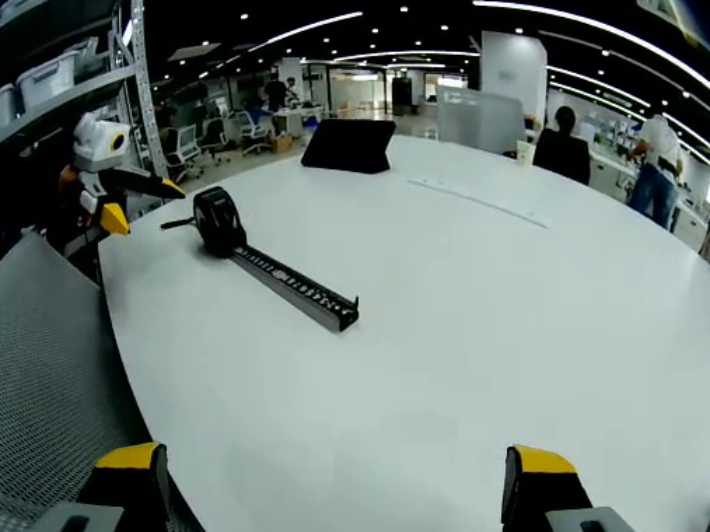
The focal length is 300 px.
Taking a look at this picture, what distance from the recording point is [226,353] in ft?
0.73

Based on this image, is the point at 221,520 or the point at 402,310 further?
the point at 402,310

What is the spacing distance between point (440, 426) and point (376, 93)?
611.2 centimetres

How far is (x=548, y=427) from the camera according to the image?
0.15m

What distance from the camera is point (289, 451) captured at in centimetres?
15.4

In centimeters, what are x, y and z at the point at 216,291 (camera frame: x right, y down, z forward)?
(-14.6, 2.5, 28.9)

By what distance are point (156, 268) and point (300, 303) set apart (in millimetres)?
242

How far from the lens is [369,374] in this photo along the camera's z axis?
0.662ft

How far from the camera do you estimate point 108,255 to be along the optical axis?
1.441ft

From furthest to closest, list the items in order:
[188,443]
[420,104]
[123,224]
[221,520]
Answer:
[420,104] → [123,224] → [188,443] → [221,520]

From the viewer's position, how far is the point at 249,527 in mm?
110

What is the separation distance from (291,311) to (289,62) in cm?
609.8

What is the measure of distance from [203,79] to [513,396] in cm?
595.2

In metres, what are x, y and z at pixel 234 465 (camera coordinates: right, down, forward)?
(-0.074, 0.123, 0.143)

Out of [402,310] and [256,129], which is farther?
[256,129]

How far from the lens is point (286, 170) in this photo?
68.0 centimetres

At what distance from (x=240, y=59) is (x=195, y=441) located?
6108 mm

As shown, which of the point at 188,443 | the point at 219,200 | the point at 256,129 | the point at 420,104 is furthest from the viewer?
the point at 420,104

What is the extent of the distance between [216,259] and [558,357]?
385 mm

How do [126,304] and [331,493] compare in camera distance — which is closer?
[331,493]

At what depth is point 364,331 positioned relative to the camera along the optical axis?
23.7 cm

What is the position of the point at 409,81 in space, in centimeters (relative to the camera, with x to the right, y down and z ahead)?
(108.2, -355.8, 485.0)

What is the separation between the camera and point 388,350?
220mm
